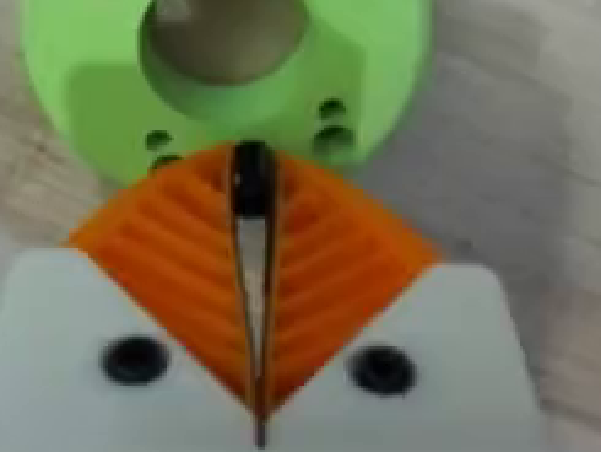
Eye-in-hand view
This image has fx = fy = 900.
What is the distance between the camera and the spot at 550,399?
That's 28.8 cm.
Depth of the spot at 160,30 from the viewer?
20.3 cm, roughly.
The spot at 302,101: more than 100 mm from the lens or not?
yes
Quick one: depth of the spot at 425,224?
24.5 cm.
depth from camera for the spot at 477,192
Its depth is about 24.0 cm.
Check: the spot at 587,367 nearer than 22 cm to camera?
no
